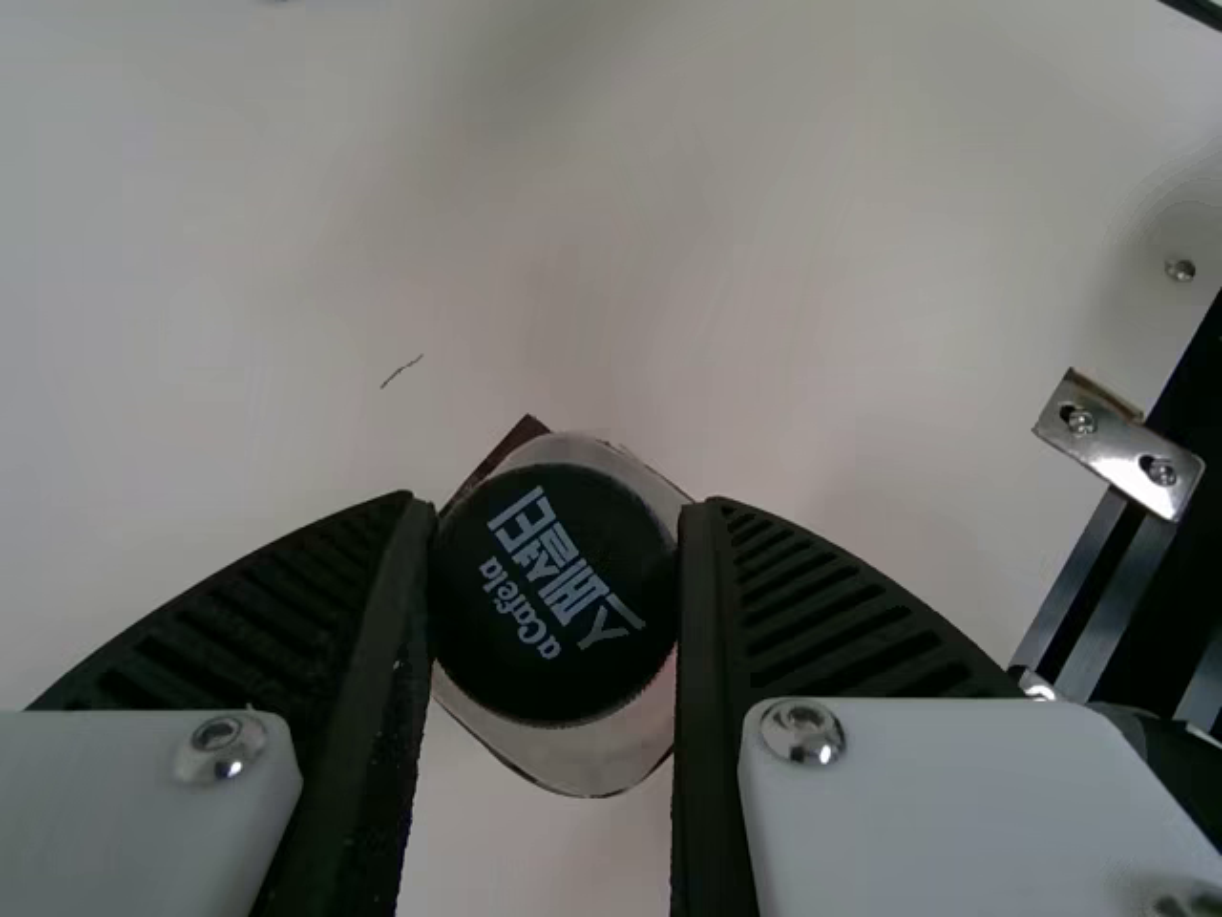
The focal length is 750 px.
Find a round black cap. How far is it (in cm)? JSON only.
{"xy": [554, 612], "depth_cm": 11.2}
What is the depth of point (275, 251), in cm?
33.8
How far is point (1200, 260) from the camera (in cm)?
35.3
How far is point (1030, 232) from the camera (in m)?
0.354
